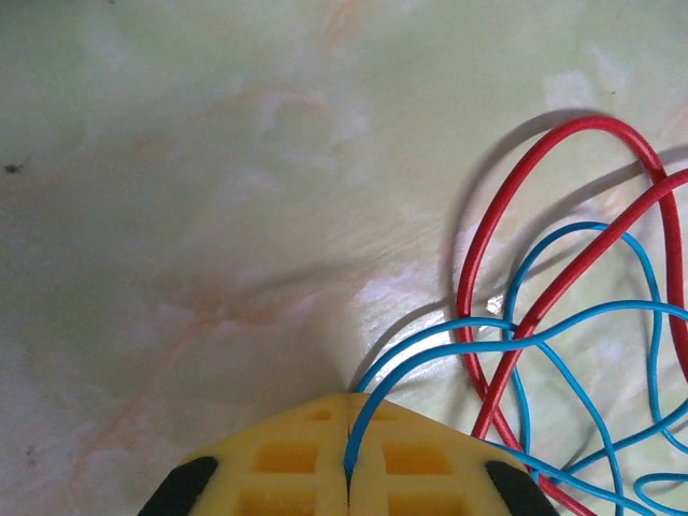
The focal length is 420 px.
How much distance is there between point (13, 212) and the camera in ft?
0.231

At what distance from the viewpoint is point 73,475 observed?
0.081 m

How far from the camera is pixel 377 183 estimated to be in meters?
0.087

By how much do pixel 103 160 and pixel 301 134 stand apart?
35 mm

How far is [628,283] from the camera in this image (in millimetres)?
111

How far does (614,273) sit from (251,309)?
0.304ft

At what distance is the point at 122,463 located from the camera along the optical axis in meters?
0.084

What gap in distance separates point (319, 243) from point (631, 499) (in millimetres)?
128

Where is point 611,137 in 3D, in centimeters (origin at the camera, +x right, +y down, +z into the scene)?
(6.4, -2.9, 10.1)

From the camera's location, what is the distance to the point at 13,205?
70mm

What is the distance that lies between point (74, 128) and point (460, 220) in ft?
0.251

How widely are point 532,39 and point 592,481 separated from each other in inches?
4.78

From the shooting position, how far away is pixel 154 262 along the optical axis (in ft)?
0.256

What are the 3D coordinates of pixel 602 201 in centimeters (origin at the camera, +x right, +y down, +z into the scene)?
(6.4, -1.4, 10.4)

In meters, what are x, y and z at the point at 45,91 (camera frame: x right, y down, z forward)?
(-0.049, -0.027, 0.068)

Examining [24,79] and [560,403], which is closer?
[24,79]

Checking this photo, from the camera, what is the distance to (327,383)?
0.093 metres

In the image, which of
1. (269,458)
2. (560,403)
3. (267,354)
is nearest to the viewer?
(269,458)

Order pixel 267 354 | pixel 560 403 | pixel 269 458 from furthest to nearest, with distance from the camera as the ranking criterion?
pixel 560 403 → pixel 267 354 → pixel 269 458

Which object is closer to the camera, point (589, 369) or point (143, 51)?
point (143, 51)

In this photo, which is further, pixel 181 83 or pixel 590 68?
pixel 590 68

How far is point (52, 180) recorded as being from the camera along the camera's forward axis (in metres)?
0.071

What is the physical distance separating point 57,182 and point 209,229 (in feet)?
0.085
